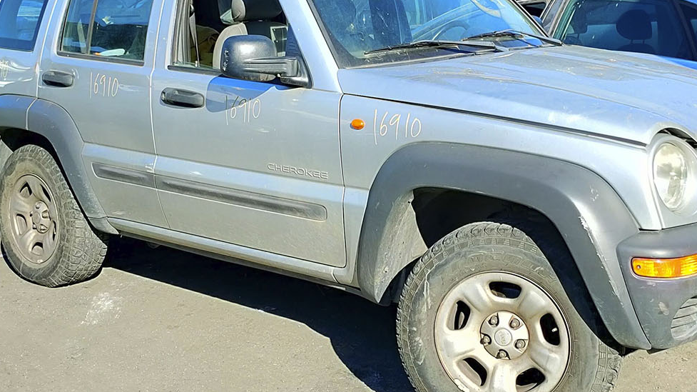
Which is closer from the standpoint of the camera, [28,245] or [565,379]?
[565,379]

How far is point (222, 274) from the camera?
19.2 ft

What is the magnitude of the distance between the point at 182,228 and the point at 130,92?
0.71 meters

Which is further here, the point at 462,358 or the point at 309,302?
the point at 309,302

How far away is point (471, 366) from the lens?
377 cm

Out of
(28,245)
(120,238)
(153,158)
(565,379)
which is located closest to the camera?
(565,379)

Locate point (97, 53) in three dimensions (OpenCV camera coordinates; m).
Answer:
(-1.29, -0.73, 4.97)

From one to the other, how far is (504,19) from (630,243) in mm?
1921

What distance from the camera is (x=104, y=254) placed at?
5540mm

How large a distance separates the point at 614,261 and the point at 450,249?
662 mm

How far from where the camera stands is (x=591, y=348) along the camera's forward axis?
3412 mm

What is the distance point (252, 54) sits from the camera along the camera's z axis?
3981 millimetres

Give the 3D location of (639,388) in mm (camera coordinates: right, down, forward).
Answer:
(1235, 814, 4097)

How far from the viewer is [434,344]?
3.71 m

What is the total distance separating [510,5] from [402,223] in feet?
5.87

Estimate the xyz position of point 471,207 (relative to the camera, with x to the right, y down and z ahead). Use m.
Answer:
(0.50, 0.05, 3.95)

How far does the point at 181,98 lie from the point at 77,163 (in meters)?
0.93

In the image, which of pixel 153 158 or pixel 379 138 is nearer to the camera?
pixel 379 138

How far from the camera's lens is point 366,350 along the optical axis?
15.1ft

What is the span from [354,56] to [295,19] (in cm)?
32

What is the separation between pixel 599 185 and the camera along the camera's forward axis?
3261 mm

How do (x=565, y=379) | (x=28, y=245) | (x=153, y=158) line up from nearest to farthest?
1. (x=565, y=379)
2. (x=153, y=158)
3. (x=28, y=245)

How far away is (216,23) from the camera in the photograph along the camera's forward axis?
4877 mm
